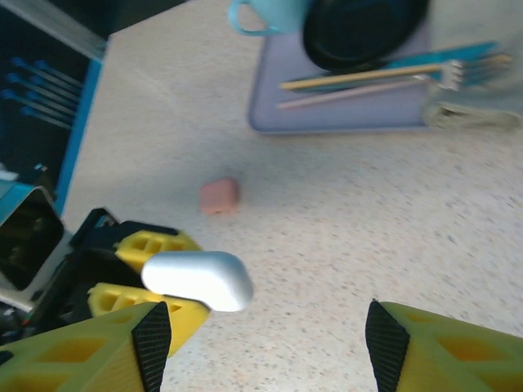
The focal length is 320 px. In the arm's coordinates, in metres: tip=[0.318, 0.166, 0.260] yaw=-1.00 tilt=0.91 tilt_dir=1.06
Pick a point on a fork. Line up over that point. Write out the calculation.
Fork: pixel (458, 73)
Spot straight below the gripper: (406, 306)
Gap right in the image ≈ 0.077 m
Gap up in the image ≈ 0.206 m
Image right, in the arm's axes = (cos(yaw), sin(yaw)) = (cos(-1.00), sin(-1.00)) = (0.540, -0.841)
Image up, in the arm's axes = (-sin(yaw), cos(yaw)) = (0.841, 0.540)
Move = gap right * image right + gap up * image up = 0.077 * (0.540, -0.841) + 0.206 * (0.841, 0.540) = (0.215, 0.046) m
Target = tip + move = (0.318, 0.166) + (0.215, 0.046) = (0.533, 0.212) m
Length of the move = sqrt(0.215^2 + 0.046^2) = 0.220 m
Lined up before moving (within 0.02 m)? 0.220 >= 0.02, so no
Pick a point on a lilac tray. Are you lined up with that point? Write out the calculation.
Lilac tray: pixel (327, 114)
Spot straight below the gripper: (406, 306)
Gap right in the image ≈ -0.058 m
Gap up in the image ≈ 0.218 m
Image right, in the arm's axes = (cos(yaw), sin(yaw)) = (cos(-1.00), sin(-1.00)) = (0.540, -0.841)
Image up, in the arm's axes = (-sin(yaw), cos(yaw)) = (0.841, 0.540)
Move = gap right * image right + gap up * image up = -0.058 * (0.540, -0.841) + 0.218 * (0.841, 0.540) = (0.152, 0.166) m
Target = tip + move = (0.318, 0.166) + (0.152, 0.166) = (0.470, 0.332) m
Length of the move = sqrt(0.152^2 + 0.166^2) = 0.225 m
Lined up (within 0.02 m)? 0.225 >= 0.02, so no
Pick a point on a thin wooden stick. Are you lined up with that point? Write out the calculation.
Thin wooden stick: pixel (359, 77)
Spot straight below the gripper: (406, 306)
Gap right in the image ≈ -0.012 m
Gap up in the image ≈ 0.243 m
Image right, in the arm's axes = (cos(yaw), sin(yaw)) = (cos(-1.00), sin(-1.00)) = (0.540, -0.841)
Image up, in the arm's axes = (-sin(yaw), cos(yaw)) = (0.841, 0.540)
Move = gap right * image right + gap up * image up = -0.012 * (0.540, -0.841) + 0.243 * (0.841, 0.540) = (0.198, 0.141) m
Target = tip + move = (0.318, 0.166) + (0.198, 0.141) = (0.516, 0.307) m
Length of the move = sqrt(0.198^2 + 0.141^2) = 0.243 m
Lined up (within 0.02 m)? 0.243 >= 0.02, so no
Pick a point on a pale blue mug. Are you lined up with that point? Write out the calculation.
Pale blue mug: pixel (270, 12)
Spot straight below the gripper: (406, 306)
Gap right in the image ≈ -0.103 m
Gap up in the image ≈ 0.355 m
Image right, in the arm's axes = (cos(yaw), sin(yaw)) = (cos(-1.00), sin(-1.00)) = (0.540, -0.841)
Image up, in the arm's axes = (-sin(yaw), cos(yaw)) = (0.841, 0.540)
Move = gap right * image right + gap up * image up = -0.103 * (0.540, -0.841) + 0.355 * (0.841, 0.540) = (0.243, 0.278) m
Target = tip + move = (0.318, 0.166) + (0.243, 0.278) = (0.561, 0.444) m
Length of the move = sqrt(0.243^2 + 0.278^2) = 0.369 m
Lined up (within 0.02 m)? 0.369 >= 0.02, so no
